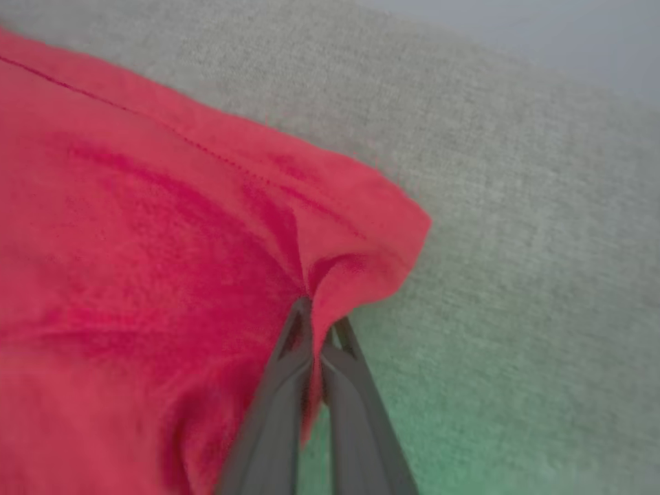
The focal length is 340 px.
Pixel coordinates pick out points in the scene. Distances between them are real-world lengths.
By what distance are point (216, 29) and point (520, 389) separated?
0.641 ft

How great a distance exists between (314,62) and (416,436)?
0.157 meters

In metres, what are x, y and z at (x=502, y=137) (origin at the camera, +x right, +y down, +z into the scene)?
(0.073, -0.047, 0.148)

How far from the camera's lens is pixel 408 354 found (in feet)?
0.420

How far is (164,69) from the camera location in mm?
144

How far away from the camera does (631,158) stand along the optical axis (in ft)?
0.500

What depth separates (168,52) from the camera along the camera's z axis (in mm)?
145

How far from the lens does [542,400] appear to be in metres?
0.129

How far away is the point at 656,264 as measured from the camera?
0.471ft

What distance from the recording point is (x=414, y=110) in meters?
0.148

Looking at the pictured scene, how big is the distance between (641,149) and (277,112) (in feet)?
0.520

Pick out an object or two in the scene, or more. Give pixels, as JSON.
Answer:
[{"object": "red hem", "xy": [365, 247]}]

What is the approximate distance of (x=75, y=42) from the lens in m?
0.145

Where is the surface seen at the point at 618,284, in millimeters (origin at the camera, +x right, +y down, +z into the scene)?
(115, 15, 140)

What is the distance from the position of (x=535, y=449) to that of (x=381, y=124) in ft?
0.450
